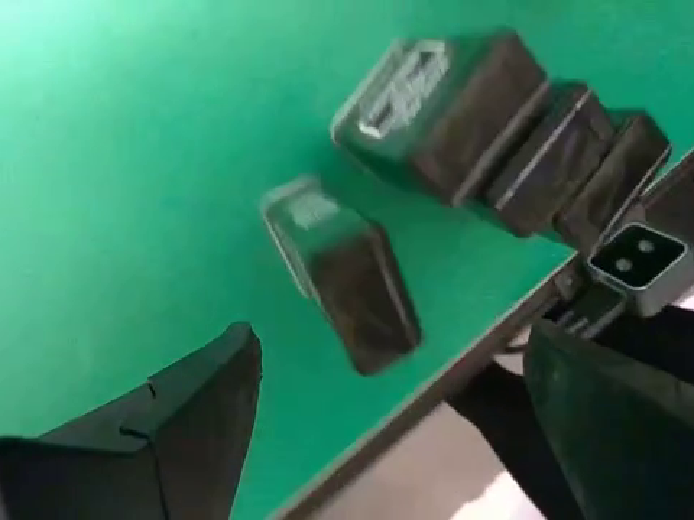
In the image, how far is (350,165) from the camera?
0.775ft

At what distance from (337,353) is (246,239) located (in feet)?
0.300

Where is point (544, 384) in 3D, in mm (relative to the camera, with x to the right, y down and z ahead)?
(40, 26, 95)

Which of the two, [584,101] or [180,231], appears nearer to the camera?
[584,101]

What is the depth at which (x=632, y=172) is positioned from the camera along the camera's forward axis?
0.622 feet

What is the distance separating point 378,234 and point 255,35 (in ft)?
0.351

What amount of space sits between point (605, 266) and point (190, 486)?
293 millimetres

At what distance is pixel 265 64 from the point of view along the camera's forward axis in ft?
0.674

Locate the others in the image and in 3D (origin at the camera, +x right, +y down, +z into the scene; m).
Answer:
[503, 130], at (0.054, -0.045, 0.161)

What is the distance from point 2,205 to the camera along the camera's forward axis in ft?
0.630

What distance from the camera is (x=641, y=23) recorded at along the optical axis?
0.864 feet

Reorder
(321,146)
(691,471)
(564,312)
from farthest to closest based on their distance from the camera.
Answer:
(564,312) > (321,146) > (691,471)

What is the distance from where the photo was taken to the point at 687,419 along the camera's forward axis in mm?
61

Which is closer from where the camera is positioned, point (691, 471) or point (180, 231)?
point (691, 471)

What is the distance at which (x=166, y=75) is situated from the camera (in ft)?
0.637

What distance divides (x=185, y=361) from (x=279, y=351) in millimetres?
186

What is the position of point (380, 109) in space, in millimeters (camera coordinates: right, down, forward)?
(14, -62, 194)

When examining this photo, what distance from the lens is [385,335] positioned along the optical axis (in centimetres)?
17.6
